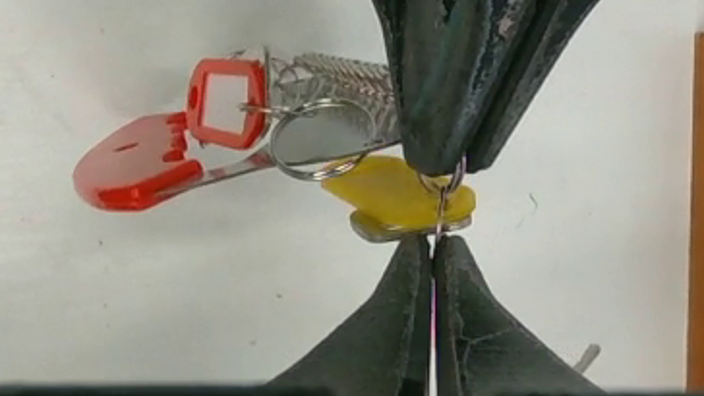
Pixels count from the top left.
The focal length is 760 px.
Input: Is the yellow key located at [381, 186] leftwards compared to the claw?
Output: yes
